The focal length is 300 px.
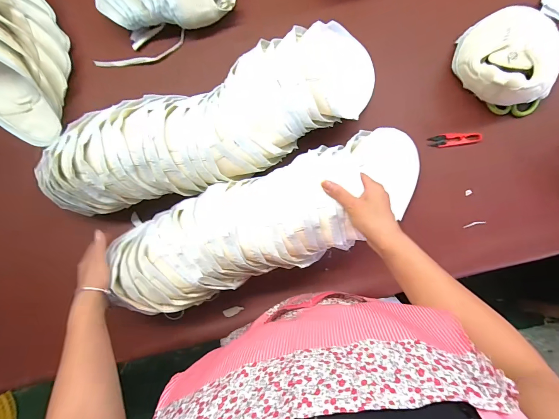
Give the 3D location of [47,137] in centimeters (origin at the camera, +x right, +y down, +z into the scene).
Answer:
(-50.7, -15.8, 64.5)

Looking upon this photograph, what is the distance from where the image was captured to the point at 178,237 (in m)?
0.492

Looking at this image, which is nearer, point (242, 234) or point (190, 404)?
point (190, 404)

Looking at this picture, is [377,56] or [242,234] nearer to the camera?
[242,234]

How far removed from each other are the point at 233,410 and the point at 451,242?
1.798 ft

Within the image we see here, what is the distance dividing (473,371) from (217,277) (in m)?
0.384

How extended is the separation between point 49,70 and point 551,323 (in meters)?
1.810

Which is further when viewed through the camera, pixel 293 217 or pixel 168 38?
pixel 168 38

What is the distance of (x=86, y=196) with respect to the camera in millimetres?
539

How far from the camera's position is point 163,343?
1.926 ft

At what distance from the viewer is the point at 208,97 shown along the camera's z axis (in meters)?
0.503

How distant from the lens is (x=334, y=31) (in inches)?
21.97

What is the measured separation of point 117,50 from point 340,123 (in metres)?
0.526

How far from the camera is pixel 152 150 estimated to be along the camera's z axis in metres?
0.492

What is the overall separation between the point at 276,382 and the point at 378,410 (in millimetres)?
81

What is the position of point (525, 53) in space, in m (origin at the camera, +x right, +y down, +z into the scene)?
(0.426, -0.271, 0.514)

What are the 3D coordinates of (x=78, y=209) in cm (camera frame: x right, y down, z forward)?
(-39.6, 0.0, 58.3)

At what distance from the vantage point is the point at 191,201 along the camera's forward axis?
51.4 cm

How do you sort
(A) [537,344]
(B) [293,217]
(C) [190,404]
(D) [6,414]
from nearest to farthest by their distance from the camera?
(C) [190,404] → (B) [293,217] → (A) [537,344] → (D) [6,414]

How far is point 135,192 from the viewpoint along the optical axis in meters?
0.542

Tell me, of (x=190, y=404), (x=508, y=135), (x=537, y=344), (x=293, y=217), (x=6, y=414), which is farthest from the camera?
(x=6, y=414)

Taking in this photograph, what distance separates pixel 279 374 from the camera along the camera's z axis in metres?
0.247

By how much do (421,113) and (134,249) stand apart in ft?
2.052
